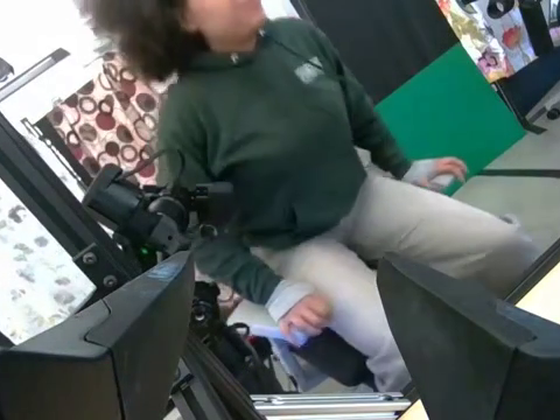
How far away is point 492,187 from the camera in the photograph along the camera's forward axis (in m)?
2.107

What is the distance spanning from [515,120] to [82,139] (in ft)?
8.480

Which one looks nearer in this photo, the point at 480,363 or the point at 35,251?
the point at 480,363

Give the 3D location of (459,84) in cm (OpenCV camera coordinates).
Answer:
(109.3, -76.9, 234.1)

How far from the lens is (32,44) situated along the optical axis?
2.056 meters

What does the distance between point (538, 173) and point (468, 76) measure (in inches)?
30.13

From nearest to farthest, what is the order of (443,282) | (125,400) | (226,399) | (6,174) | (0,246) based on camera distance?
(125,400) < (443,282) < (6,174) < (226,399) < (0,246)

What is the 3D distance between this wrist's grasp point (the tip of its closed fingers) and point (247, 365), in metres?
0.487

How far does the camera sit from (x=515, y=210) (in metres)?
1.808

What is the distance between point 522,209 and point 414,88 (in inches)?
37.79

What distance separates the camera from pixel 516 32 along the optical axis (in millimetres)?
2262

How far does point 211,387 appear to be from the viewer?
0.269 meters

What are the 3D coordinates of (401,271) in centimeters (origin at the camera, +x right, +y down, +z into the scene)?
(3.0, 1.5, 9.3)

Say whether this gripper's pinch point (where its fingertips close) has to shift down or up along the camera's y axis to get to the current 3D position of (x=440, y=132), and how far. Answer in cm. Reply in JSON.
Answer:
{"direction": "up", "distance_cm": 49.6}

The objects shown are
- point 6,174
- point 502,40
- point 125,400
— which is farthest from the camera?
point 502,40

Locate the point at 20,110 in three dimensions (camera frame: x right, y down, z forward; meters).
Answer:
(-1.484, -0.571, 2.051)

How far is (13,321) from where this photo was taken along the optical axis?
2.017m

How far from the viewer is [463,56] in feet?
7.672

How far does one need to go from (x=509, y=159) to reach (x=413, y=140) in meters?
0.540

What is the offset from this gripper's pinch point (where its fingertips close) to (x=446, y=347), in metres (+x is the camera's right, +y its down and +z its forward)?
(0.029, 0.009, -0.032)

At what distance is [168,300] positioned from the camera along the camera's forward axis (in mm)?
79

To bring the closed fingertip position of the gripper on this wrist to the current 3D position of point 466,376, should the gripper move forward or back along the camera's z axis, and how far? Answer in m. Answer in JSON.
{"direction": "back", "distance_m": 0.038}

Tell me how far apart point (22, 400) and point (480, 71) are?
277.4 cm

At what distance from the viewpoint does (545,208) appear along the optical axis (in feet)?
5.530

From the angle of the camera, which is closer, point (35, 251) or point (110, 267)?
point (110, 267)

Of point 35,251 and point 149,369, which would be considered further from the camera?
point 35,251

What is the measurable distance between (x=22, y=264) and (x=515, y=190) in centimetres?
266.9
